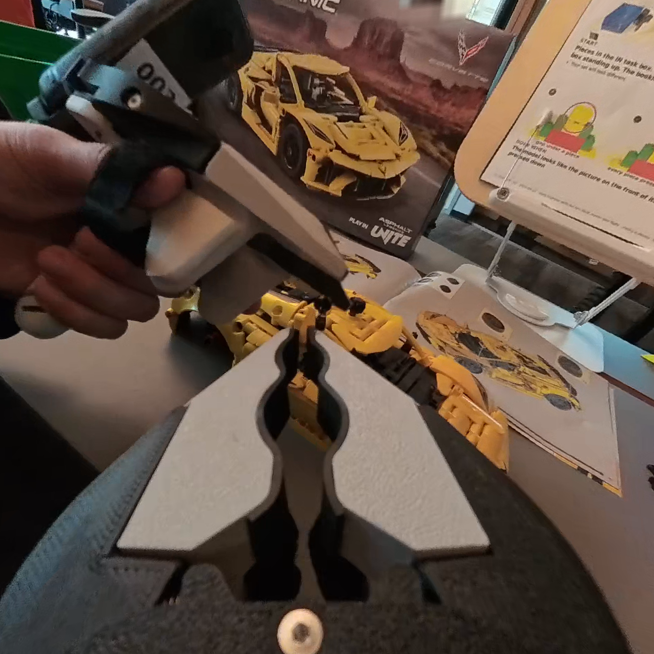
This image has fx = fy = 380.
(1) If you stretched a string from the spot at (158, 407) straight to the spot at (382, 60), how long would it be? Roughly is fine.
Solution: 49 cm
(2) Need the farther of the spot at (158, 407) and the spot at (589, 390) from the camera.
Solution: the spot at (589, 390)
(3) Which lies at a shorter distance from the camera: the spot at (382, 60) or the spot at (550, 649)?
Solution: the spot at (550, 649)
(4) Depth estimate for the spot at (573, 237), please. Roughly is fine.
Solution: 43 cm
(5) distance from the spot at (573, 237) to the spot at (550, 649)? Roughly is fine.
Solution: 47 cm
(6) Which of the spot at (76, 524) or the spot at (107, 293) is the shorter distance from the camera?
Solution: the spot at (76, 524)
